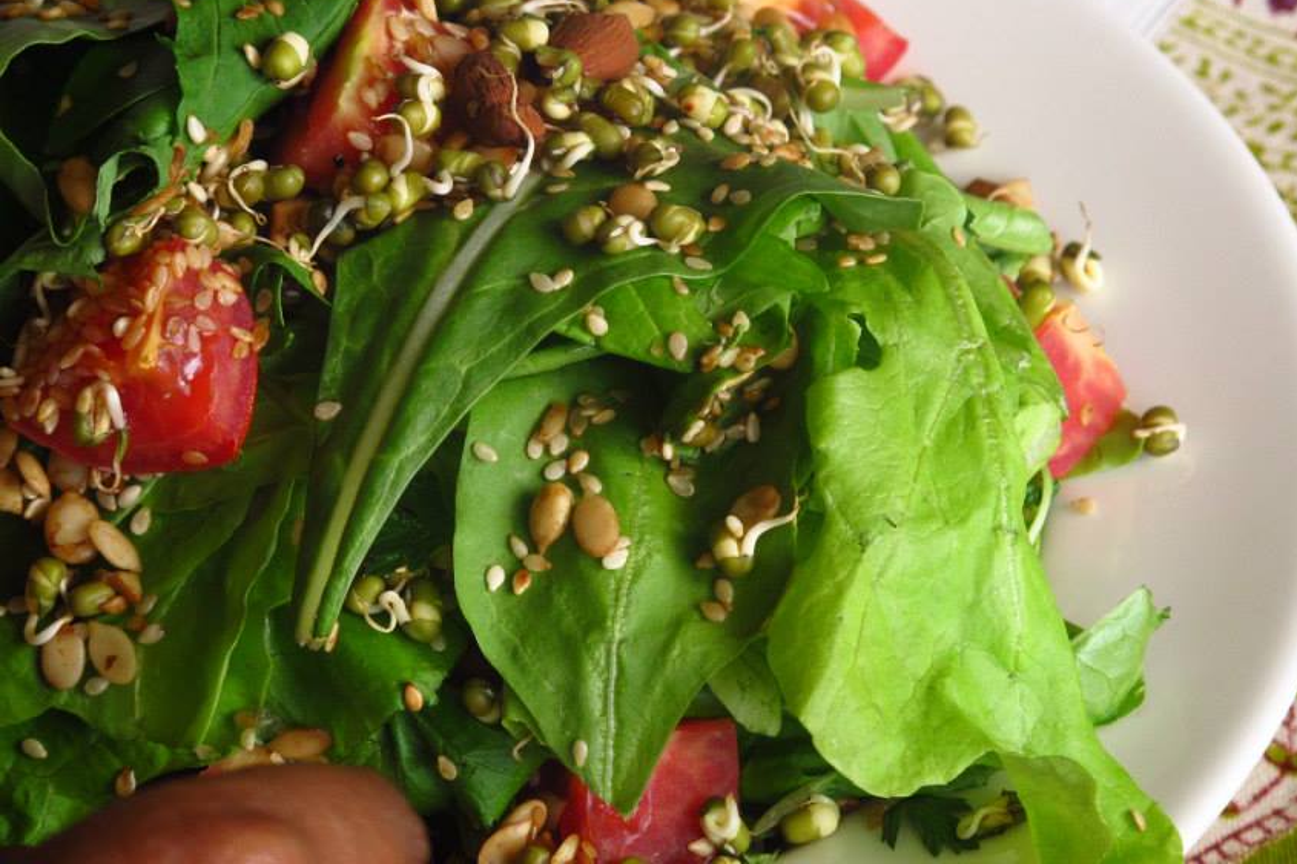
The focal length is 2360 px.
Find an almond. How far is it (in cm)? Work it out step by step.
Location: (490, 102)
Edge pixels: (455, 72), (539, 138)
Size in the image = √((539 - 455)² + (138 - 72)²) = 107 px
Actual size ≈ 1.3 cm
Distance = focal length × actual size / size in the image = 2360 × 1.3 / 107 = 28.7 cm
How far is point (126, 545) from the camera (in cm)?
27.6
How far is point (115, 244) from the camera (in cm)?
26.6
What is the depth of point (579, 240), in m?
0.28
